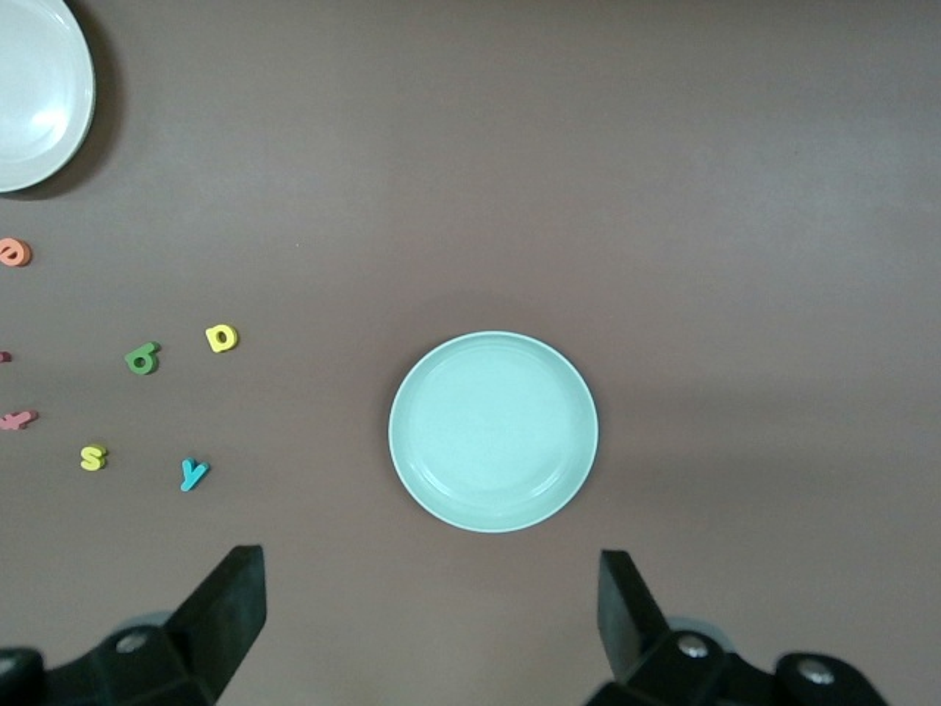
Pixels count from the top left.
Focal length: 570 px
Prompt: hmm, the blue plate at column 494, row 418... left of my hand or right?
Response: My answer: right.

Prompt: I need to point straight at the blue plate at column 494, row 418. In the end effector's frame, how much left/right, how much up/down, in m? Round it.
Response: It's 0.03 metres to the right and 0.05 metres down in the gripper's frame.

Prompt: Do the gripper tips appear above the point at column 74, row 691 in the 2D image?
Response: Yes.

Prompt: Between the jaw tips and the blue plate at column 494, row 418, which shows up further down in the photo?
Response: The jaw tips are further down in the photo.

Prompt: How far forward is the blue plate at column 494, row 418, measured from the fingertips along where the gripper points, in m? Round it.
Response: 0.39 metres in the pointing direction.

